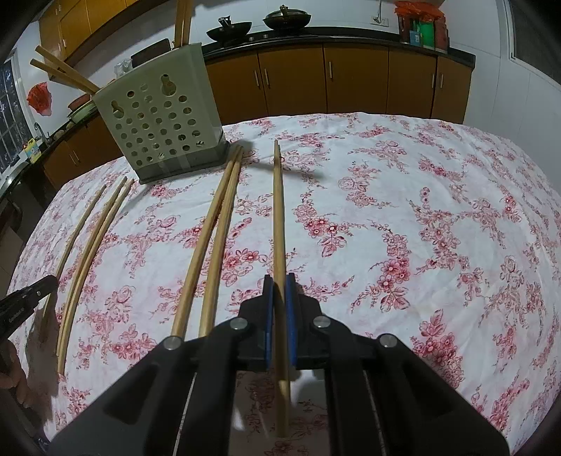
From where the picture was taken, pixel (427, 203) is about 0.158 m away.
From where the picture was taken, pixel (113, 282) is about 0.146 m away.
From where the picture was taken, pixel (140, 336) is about 0.114 m away.
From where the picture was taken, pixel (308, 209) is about 0.170 m away.
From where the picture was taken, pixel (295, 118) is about 0.292 m away.
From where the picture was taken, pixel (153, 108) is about 0.168 m away.
